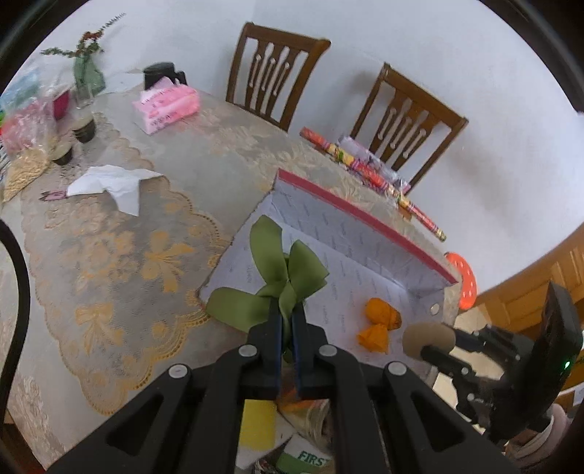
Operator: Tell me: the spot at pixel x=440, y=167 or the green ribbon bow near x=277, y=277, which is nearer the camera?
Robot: green ribbon bow near x=277, y=277
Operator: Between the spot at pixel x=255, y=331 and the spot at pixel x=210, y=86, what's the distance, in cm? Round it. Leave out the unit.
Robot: 141
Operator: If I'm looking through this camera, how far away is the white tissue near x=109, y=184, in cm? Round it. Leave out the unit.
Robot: 24
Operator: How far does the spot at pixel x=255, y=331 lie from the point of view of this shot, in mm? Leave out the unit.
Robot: 93
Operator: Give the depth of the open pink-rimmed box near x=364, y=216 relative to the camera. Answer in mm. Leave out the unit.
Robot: 239
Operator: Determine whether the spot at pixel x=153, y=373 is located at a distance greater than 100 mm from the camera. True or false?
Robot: true
